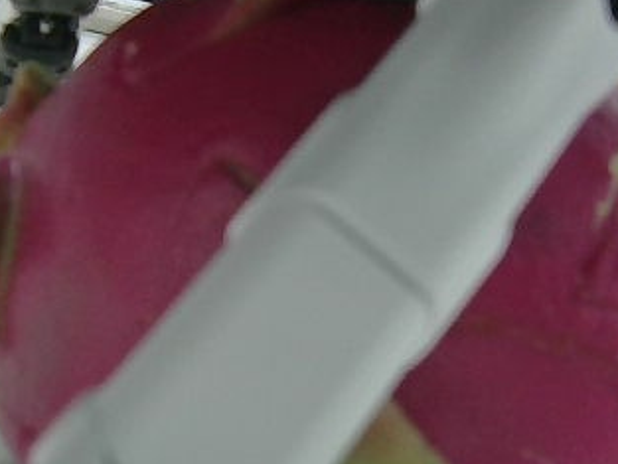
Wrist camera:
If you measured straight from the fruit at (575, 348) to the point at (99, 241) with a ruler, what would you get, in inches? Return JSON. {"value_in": 2.1}
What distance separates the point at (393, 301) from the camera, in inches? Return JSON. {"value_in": 2.6}
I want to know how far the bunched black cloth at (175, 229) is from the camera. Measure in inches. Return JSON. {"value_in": null}
